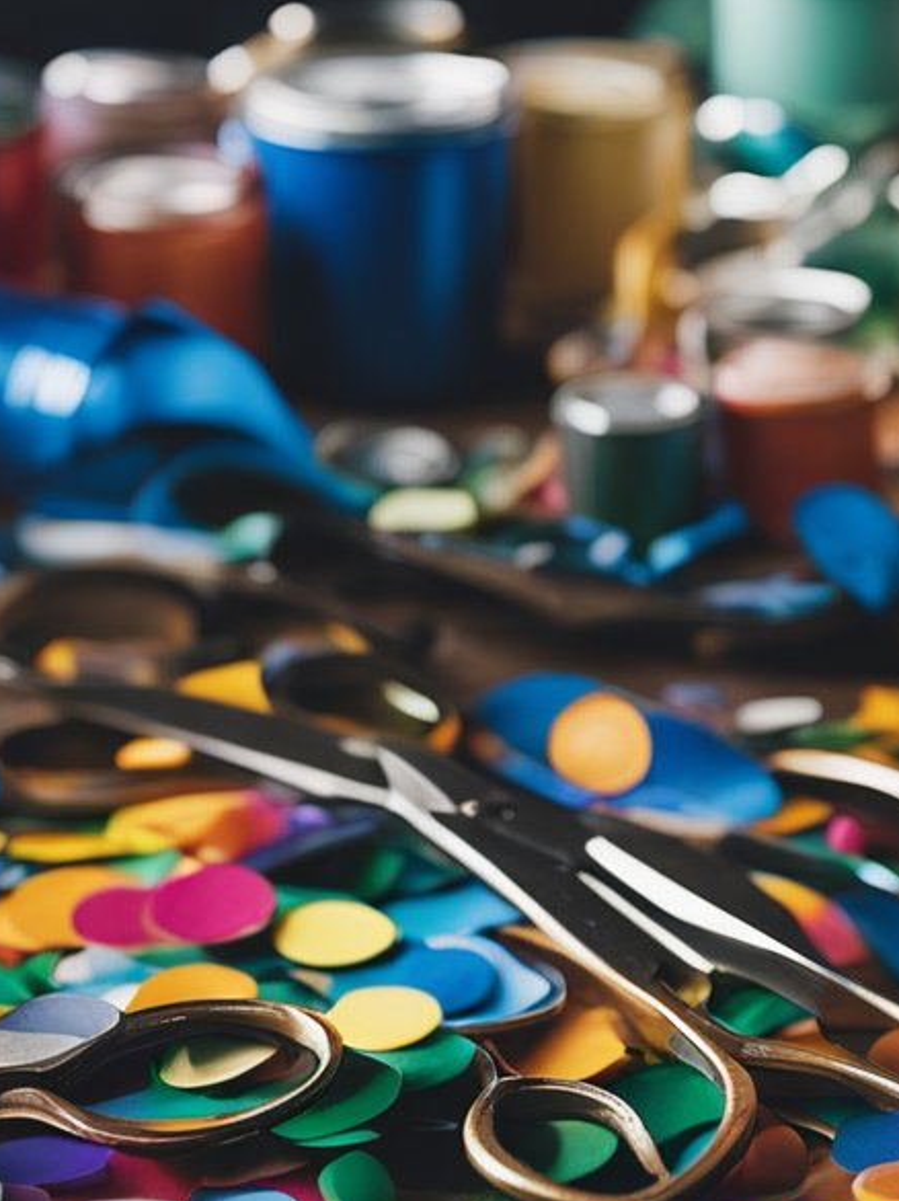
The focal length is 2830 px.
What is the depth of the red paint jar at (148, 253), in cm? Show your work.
Edge pixels: (214, 147), (214, 330)
Real size ≈ 5.6 cm
Size in pixels = 330 − 147 = 183 px
Distance from the camera = focal length × real size ÷ size in pixels = 2830 × 5.6 ÷ 183 = 86.6 cm
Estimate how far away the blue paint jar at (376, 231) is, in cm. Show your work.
Edge pixels: (376, 53), (376, 406)
Real size ≈ 11.0 cm
Size in pixels = 406 − 53 = 353 px
Distance from the camera = focal length × real size ÷ size in pixels = 2830 × 11.0 ÷ 353 = 88.2 cm
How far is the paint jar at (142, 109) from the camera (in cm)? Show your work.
Edge pixels: (42, 126), (216, 93)
Real size ≈ 5.9 cm
Size in pixels = √((216 − 42)² + (126 − 93)²) = 177 px
Distance from the camera = focal length × real size ÷ size in pixels = 2830 × 5.9 ÷ 177 = 94.3 cm
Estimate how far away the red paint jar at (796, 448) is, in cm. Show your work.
Edge pixels: (784, 337), (784, 539)
Real size ≈ 5.6 cm
Size in pixels = 539 − 337 = 202 px
Distance from the camera = focal length × real size ÷ size in pixels = 2830 × 5.6 ÷ 202 = 78.5 cm
